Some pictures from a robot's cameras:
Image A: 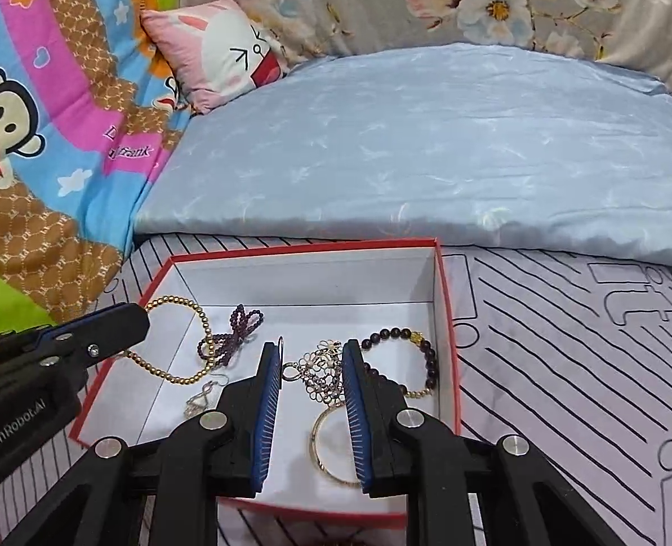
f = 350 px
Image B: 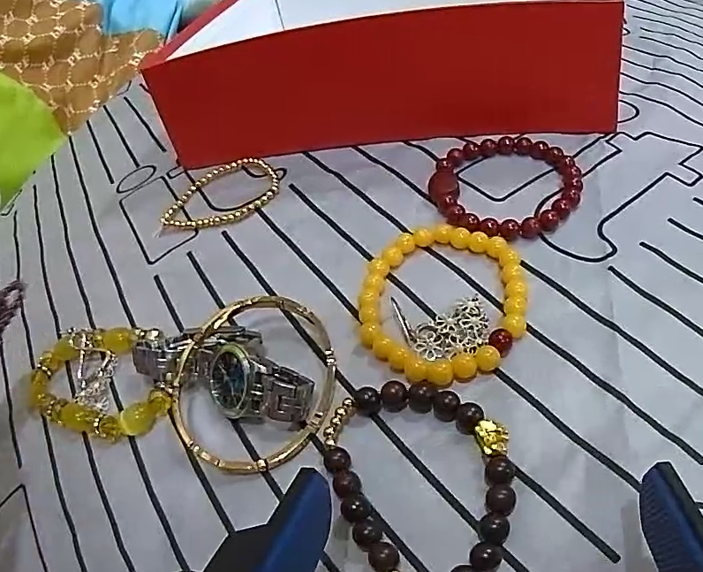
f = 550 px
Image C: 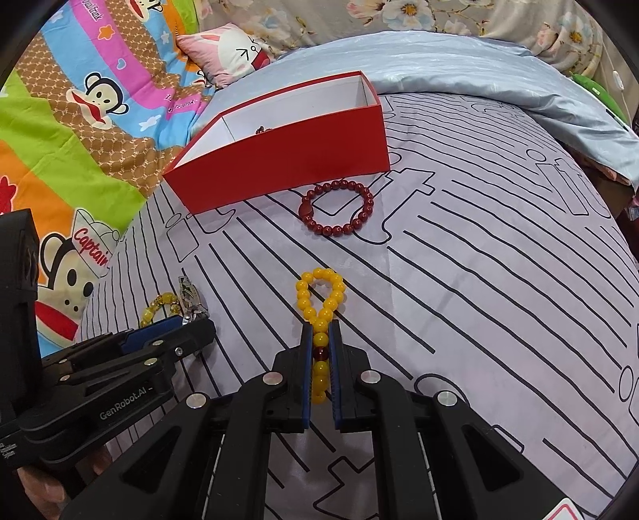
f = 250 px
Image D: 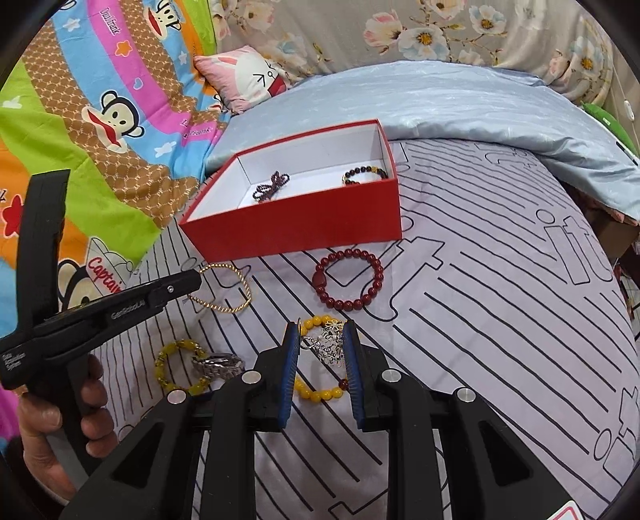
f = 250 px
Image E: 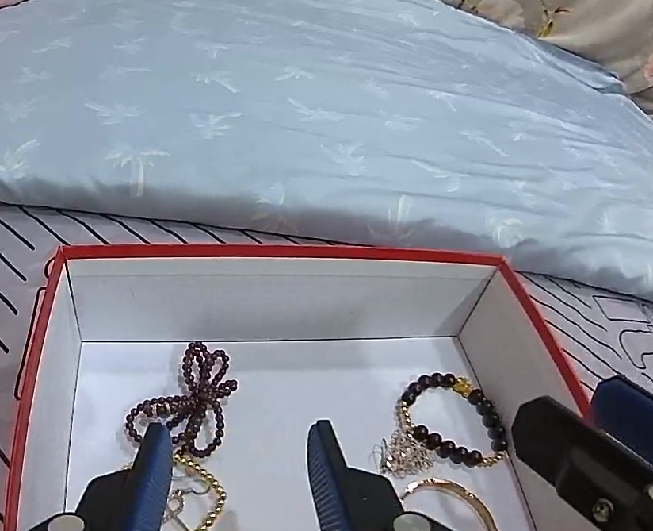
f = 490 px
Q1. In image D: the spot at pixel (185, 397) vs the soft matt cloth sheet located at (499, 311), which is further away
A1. the soft matt cloth sheet located at (499, 311)

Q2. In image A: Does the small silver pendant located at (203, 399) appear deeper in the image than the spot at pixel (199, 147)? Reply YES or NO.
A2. NO

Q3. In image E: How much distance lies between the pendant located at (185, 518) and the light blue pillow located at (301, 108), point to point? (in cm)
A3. about 34.2 cm

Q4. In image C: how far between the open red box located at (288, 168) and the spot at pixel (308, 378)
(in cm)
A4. about 18.4 cm

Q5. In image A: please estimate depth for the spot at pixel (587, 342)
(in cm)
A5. about 21.7 cm

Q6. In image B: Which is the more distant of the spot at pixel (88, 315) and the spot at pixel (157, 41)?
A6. the spot at pixel (157, 41)

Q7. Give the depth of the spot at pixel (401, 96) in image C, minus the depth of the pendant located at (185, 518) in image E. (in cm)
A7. 14.0 cm

